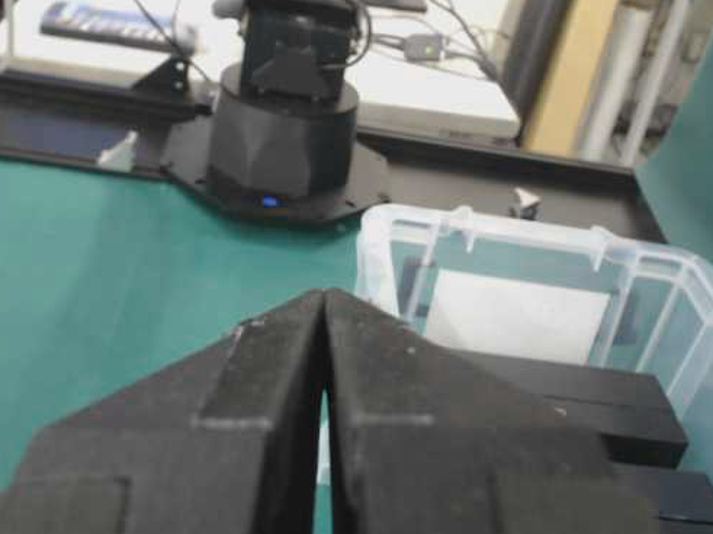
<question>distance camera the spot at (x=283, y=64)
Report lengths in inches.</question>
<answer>25.1</answer>
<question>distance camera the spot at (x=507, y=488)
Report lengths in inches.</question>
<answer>3.1</answer>
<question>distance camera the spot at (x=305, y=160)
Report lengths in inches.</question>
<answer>26.5</answer>
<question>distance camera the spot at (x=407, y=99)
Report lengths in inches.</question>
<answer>40.3</answer>
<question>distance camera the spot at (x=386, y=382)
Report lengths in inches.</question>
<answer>4.1</answer>
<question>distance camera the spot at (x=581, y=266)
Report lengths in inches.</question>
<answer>19.0</answer>
